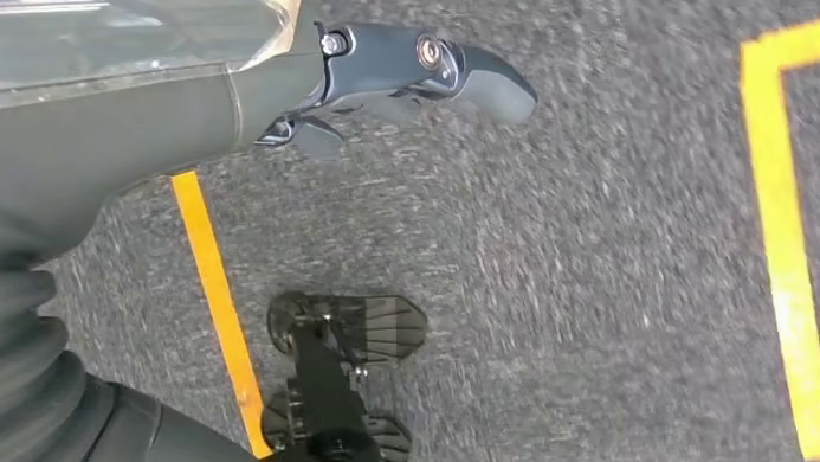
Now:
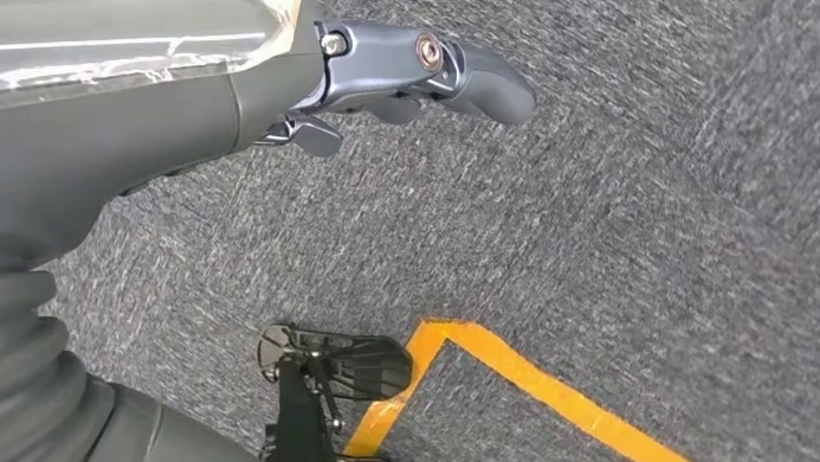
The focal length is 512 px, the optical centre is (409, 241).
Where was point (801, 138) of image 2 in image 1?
out of view
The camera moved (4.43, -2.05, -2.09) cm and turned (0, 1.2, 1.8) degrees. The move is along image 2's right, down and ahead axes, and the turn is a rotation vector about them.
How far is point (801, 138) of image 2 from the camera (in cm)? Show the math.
In image 1: out of view, so can't triangulate
Estimated depth ≈ 36.4 cm
